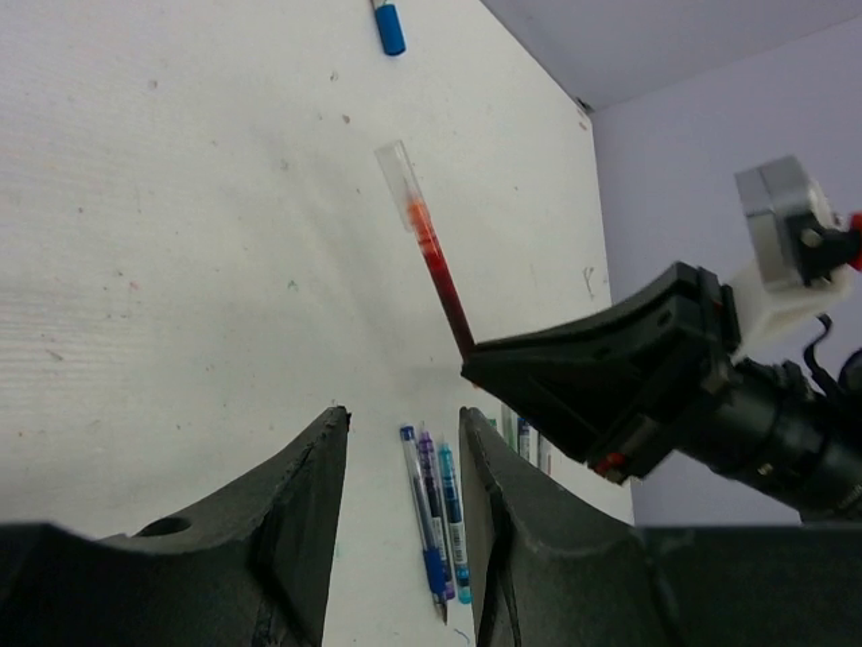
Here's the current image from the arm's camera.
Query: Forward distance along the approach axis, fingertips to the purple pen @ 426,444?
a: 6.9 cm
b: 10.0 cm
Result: b
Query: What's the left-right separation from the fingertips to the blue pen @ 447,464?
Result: 1.5 cm right
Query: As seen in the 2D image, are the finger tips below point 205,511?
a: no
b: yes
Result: a
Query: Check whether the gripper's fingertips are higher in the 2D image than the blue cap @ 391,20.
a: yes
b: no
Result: b
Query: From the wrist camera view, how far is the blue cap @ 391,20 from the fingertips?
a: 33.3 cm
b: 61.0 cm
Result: a
